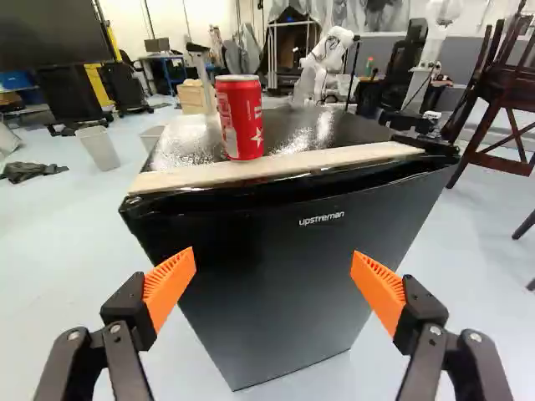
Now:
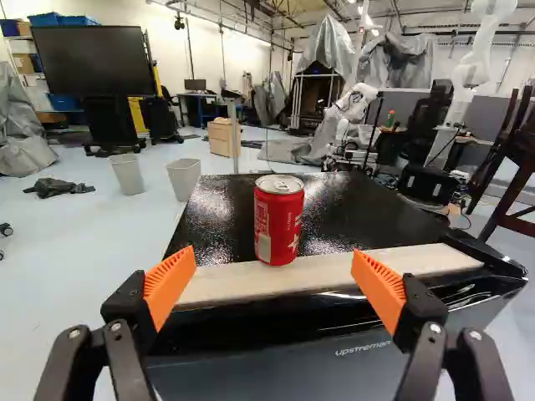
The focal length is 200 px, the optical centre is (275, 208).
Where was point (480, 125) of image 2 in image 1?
[455, 67]
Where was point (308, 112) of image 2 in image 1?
[286, 68]
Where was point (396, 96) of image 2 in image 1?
[374, 41]
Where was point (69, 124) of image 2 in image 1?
[26, 103]
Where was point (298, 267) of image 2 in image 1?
[266, 162]
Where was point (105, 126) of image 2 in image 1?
[65, 101]
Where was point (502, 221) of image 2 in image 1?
[472, 158]
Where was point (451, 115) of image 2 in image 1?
[426, 55]
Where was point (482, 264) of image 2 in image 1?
[423, 150]
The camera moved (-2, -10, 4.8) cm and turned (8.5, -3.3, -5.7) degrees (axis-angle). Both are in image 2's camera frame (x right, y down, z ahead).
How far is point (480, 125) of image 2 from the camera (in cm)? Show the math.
In image 1: (455, 67)
Lens distortion: too large to triangulate
Depth by eye ≈ 248.9 cm
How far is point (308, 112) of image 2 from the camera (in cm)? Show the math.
In image 1: (286, 68)
Lens distortion: small
Without the rotation = (286, 68) rotated by (-8.5, 3.3, 5.7) degrees = (308, 110)
Parallax in y = 110 − 112 = -2 px, too small to triangulate
Depth by eye ≈ 543.7 cm
